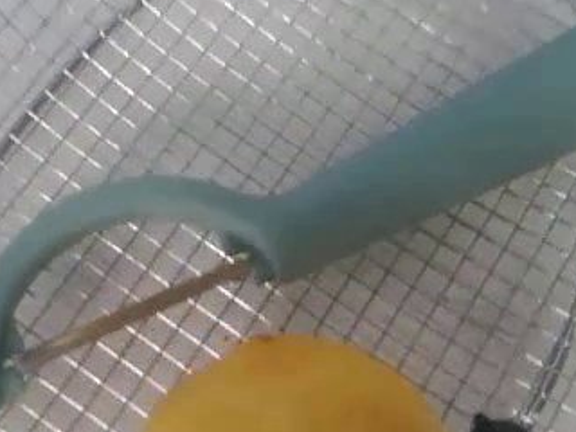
> Report the depth value at the surface at 436,26.
1) 21 centimetres
2) 15 centimetres
1)
> Find the depth of the surface at 362,132.
1) 35 centimetres
2) 20 centimetres
2)
> Kindly provide the distance between the surface at 468,220 and the surface at 263,132.
1) 3 centimetres
2) 1 centimetre
3) 5 centimetres
4) 2 centimetres
3)
> Distance of the surface at 263,132 from the lens?
1) 37 centimetres
2) 19 centimetres
2)
> How far are the surface at 386,310 and the surface at 301,153 from each other?
1) 17 centimetres
2) 4 centimetres
3) 8 centimetres
2)
> Estimate how far from the lens the surface at 297,306 is.
1) 28 centimetres
2) 18 centimetres
2)
> Estimate how far from the lens the surface at 301,153 is.
1) 11 centimetres
2) 64 centimetres
3) 19 centimetres
4) 35 centimetres
3)
> how far the surface at 297,306 from the surface at 436,26
1) 7 centimetres
2) 5 centimetres
1)
